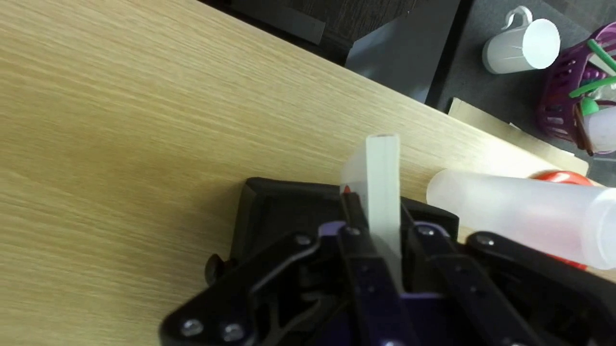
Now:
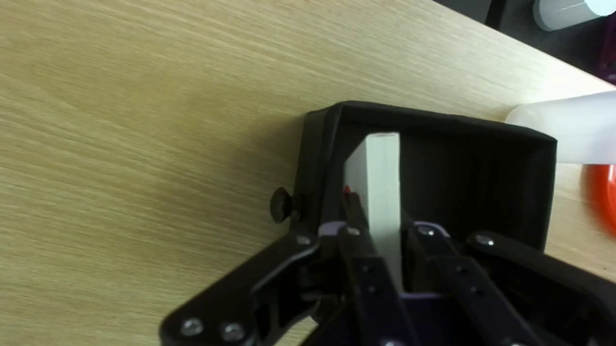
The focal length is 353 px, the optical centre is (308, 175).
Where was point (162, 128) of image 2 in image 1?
[109, 194]
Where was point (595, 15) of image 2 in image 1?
[531, 67]
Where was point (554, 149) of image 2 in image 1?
[456, 225]
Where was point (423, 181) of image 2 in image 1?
hidden
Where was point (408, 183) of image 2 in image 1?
hidden
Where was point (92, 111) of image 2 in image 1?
[41, 180]
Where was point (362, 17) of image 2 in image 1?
[301, 93]
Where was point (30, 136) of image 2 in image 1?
out of view
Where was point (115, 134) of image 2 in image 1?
[63, 201]
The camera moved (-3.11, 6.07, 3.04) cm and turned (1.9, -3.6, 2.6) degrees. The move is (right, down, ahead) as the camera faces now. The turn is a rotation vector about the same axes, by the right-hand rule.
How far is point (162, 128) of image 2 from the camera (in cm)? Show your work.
In image 1: (109, 194)
Lens distortion: small
Corrected for the turn = (109, 194) rotated by (-1.9, 3.6, -2.6) degrees = (138, 213)
Shift in y = 213 − 128 = 85 px
Pixels from centre = 213 − 175 = 38 px
Depth = (focal length × move down − pixels from centre × move ahead) ÷ shift = (353 × 6.07 − 38 × 3.04) ÷ 85 = (2142.71 − 115.52) ÷ 85 = 2027.19 ÷ 85 = 23.8 cm
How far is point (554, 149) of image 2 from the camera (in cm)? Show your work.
In image 1: (456, 225)
Lens distortion: small
Corrected for the turn = (456, 225) rotated by (-1.9, 3.6, -2.6) degrees = (486, 231)
Shift in y = 231 − 149 = 82 px
Pixels from centre = 231 − 175 = 56 px
Depth = (focal length × move down − pixels from centre × move ahead) ÷ shift = (353 × 6.07 − 56 × 3.04) ÷ 82 = (2142.71 − 170.24) ÷ 82 = 1972.47 ÷ 82 = 24.1 cm
